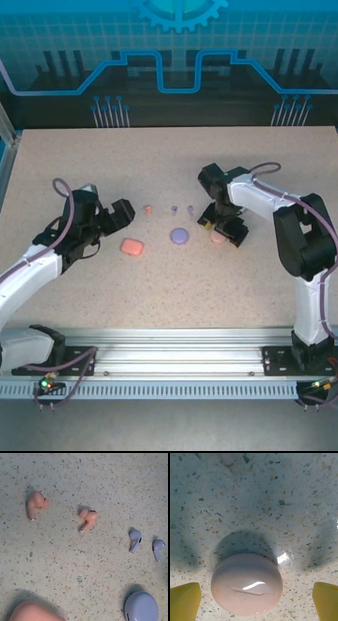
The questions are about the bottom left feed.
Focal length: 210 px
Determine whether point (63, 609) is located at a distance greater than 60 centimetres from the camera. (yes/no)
no

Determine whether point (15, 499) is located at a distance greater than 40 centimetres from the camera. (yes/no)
no

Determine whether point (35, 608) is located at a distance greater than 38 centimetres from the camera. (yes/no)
no

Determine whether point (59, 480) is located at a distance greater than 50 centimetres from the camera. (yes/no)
no

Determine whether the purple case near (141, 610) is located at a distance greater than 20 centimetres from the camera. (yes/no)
yes

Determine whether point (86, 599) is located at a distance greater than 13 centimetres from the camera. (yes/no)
yes

